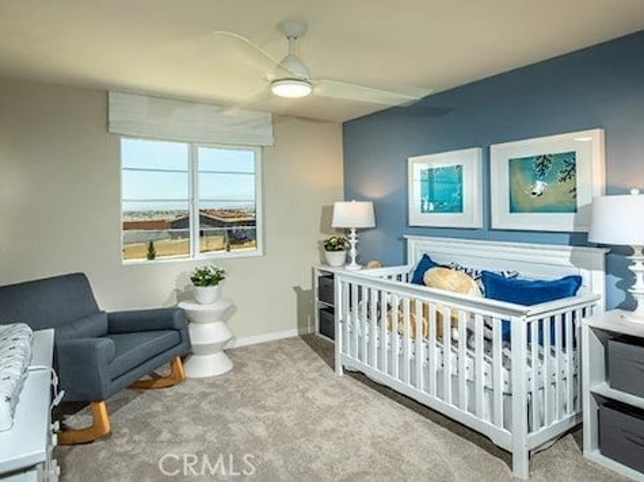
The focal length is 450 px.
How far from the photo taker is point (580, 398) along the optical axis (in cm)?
250

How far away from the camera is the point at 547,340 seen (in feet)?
7.55

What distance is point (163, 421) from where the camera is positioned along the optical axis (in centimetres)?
277

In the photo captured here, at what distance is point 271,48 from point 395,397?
240cm

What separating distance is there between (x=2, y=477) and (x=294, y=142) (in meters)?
3.93

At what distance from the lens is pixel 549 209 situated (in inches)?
114

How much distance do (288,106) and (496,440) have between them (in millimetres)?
3137

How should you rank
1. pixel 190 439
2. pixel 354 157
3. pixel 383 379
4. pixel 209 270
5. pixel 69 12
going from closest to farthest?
pixel 69 12
pixel 190 439
pixel 383 379
pixel 209 270
pixel 354 157

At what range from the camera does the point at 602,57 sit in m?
2.62

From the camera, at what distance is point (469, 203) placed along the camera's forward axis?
347 centimetres

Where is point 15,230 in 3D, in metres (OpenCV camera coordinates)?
(-2.26, -0.07, 3.31)

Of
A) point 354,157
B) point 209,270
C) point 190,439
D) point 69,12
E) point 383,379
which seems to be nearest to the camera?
point 69,12

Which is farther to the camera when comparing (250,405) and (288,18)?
(250,405)

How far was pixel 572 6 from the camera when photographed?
2.14 m

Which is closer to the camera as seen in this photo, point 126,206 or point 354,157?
point 126,206

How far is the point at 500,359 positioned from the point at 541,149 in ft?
4.82

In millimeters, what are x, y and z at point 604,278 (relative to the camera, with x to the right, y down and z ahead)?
(1644, 218, 2609)

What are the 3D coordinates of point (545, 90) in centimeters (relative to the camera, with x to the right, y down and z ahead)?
(146, -99, 292)

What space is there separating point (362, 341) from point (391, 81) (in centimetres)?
193

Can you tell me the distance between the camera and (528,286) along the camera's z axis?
271 centimetres

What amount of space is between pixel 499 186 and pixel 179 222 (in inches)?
107

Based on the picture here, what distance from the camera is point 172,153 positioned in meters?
4.02

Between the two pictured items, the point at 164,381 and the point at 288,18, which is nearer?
the point at 288,18
